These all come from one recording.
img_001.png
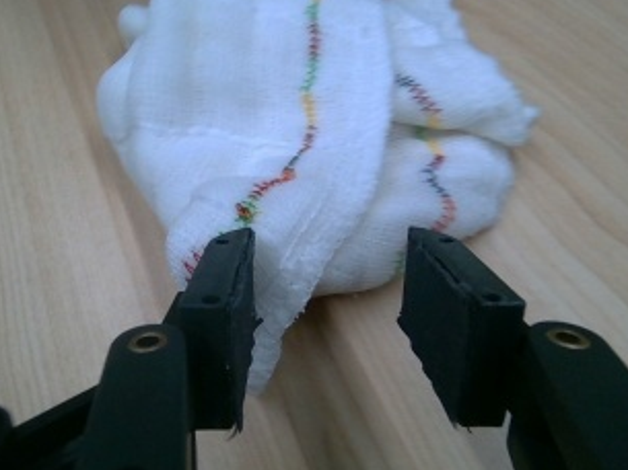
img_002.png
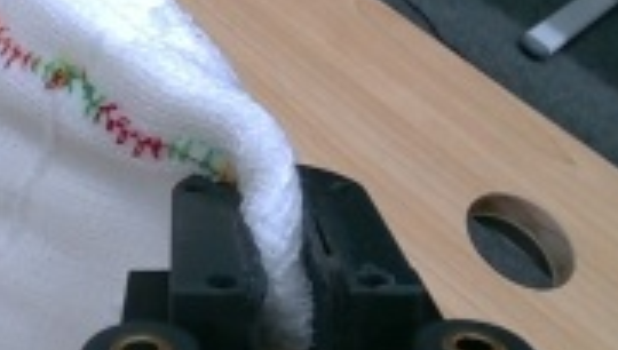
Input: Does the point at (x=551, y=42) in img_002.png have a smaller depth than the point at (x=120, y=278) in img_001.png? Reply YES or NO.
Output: NO
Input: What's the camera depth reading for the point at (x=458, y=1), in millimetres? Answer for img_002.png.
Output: Approximately 1719 millimeters
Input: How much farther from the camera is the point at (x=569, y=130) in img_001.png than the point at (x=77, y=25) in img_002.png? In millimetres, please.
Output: 69 millimeters
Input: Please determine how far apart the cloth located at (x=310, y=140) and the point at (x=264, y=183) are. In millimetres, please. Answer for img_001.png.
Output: Approximately 22 millimeters
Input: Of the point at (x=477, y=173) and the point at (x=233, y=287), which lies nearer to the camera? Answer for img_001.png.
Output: The point at (x=233, y=287)
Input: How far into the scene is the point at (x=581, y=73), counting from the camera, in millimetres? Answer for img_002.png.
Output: Approximately 1683 millimeters
